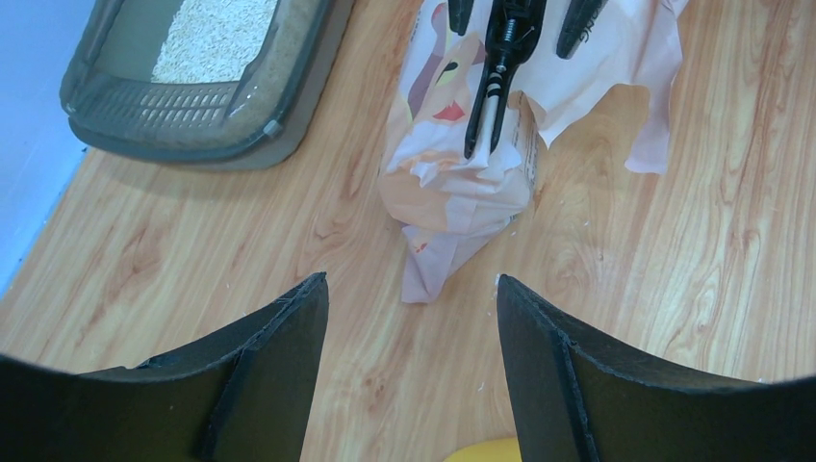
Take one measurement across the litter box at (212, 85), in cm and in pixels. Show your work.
True span ≈ 24.9 cm
Edge pixels: (61, 85), (324, 85)
Apparent span = 324 - 61 = 263 px
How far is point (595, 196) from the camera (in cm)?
31.8
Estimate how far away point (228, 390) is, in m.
0.070
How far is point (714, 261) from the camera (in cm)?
28.3
